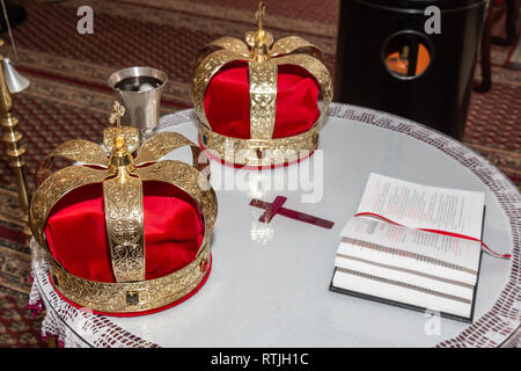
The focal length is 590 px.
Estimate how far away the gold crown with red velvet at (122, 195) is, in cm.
85.8
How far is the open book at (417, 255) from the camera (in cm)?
87.7
